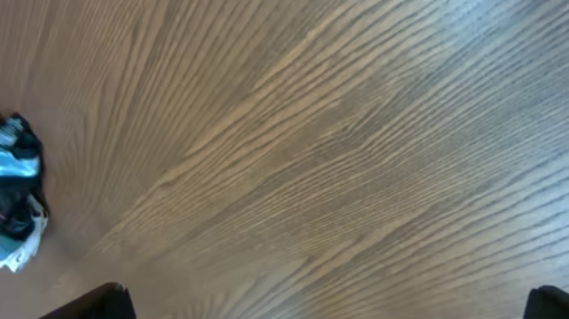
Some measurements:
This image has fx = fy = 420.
Let me know the depth of the surface at (98,88). (Unit: cm) Use a full sentence.
Answer:
From where the picture was taken, the surface at (98,88) is about 49.6 centimetres away.
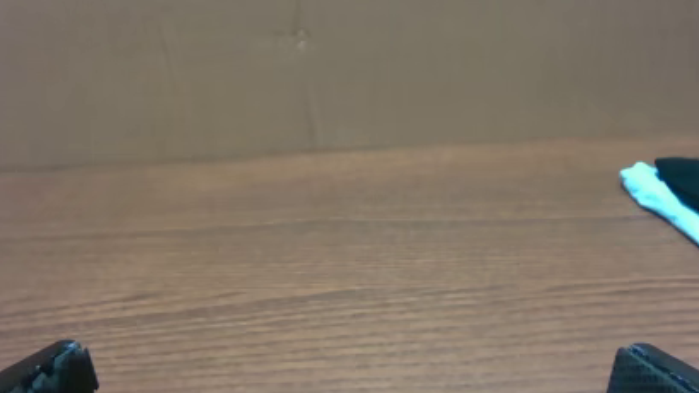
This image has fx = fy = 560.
Let me know the depth of the surface at (429,87). (Unit: cm) Use a full sentence.
Answer:
From where the picture was taken, the surface at (429,87) is about 59.2 centimetres away.
